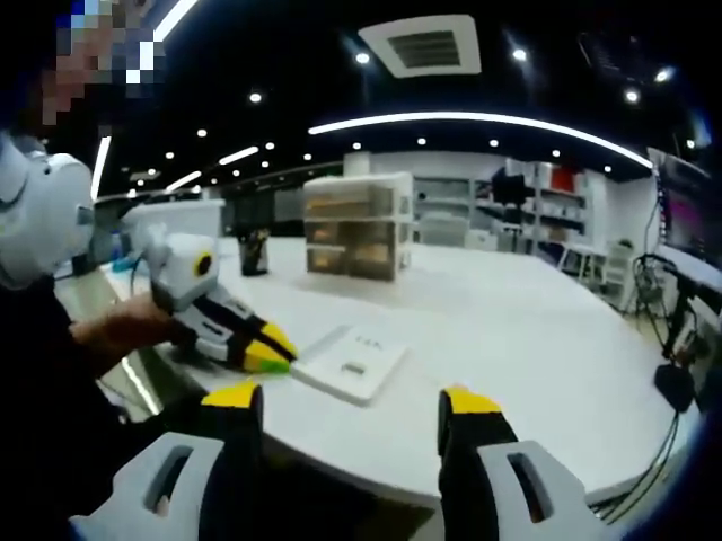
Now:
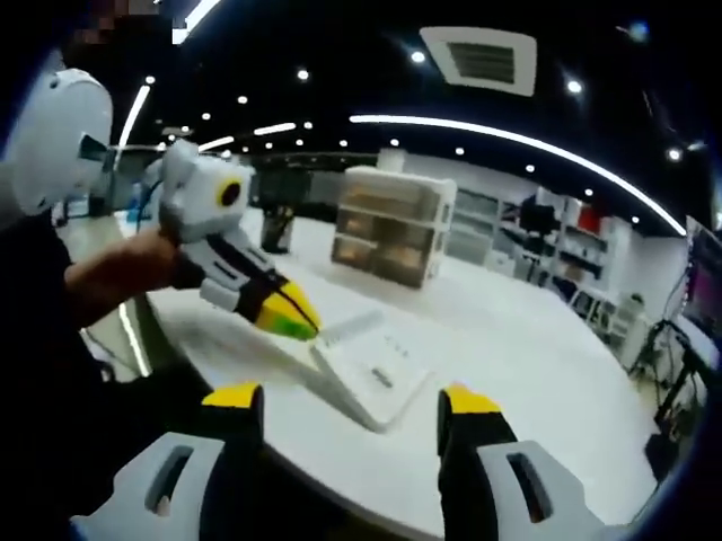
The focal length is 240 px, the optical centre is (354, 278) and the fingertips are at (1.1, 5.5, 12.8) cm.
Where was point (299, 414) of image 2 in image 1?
[297, 410]
